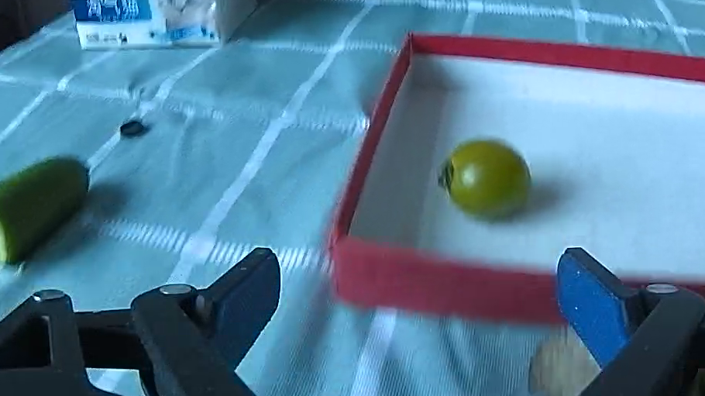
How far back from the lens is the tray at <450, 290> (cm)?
Roughly 19.1 cm.

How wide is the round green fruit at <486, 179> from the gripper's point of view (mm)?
roughly 39 mm

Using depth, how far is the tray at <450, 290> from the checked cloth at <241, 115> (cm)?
Roughly 18.5 cm in a straight line.

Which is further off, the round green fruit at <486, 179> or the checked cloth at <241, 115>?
The checked cloth is the farther one.

